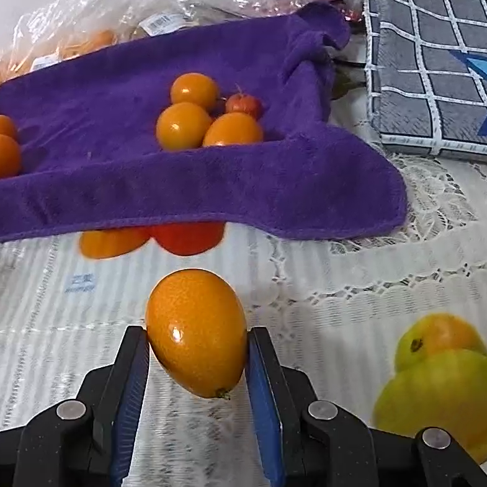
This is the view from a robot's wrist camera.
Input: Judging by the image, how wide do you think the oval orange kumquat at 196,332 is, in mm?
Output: 31 millimetres, roughly.
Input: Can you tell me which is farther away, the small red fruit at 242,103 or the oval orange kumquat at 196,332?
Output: the small red fruit
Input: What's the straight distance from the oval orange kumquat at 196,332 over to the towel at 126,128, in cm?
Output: Close to 20.6 centimetres.
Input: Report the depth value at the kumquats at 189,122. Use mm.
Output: About 208 millimetres.
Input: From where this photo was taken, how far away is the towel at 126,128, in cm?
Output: Around 27.5 centimetres.
